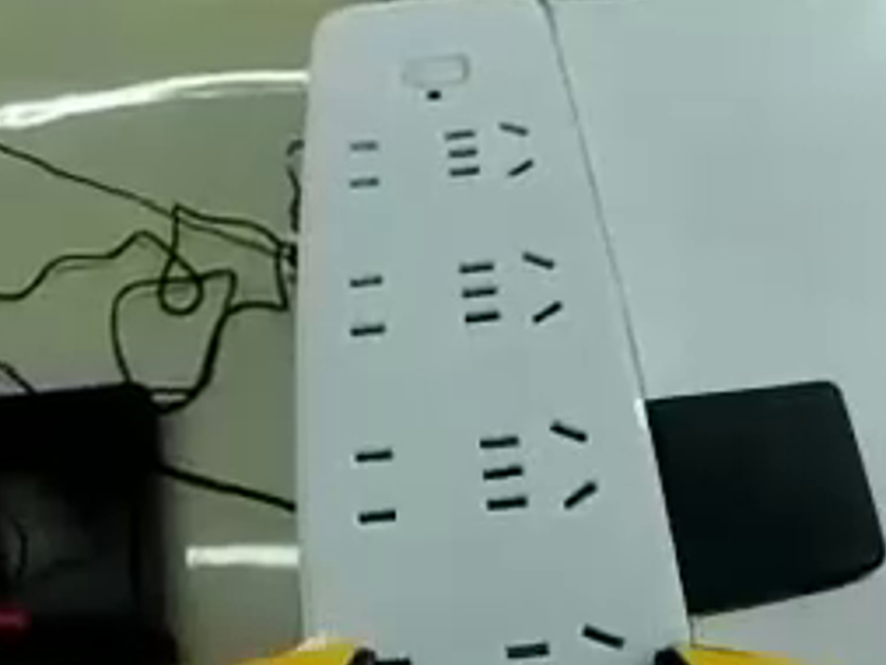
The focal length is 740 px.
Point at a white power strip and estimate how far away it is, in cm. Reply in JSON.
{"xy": [488, 533], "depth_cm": 13.6}
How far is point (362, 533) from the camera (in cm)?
13.6
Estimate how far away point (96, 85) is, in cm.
122.0
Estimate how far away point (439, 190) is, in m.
0.178
